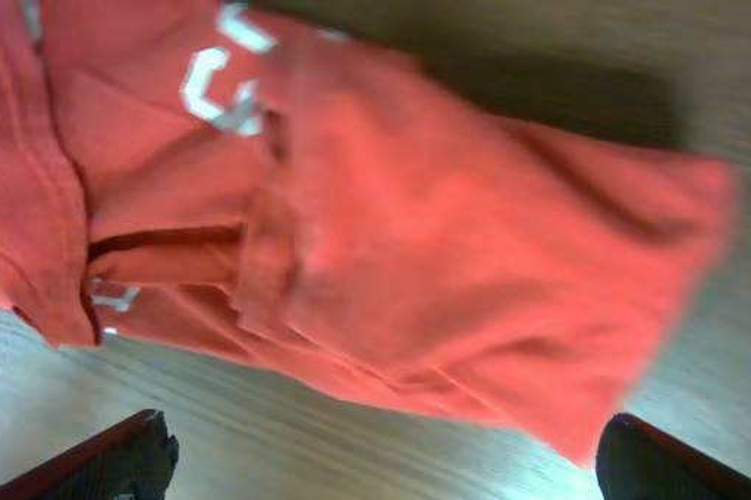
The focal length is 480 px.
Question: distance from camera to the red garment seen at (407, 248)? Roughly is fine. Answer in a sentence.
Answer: It's about 7 inches away.

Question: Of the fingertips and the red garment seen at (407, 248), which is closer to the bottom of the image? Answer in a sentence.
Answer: The fingertips are nearer the bottom of the image than the red garment seen at (407, 248).

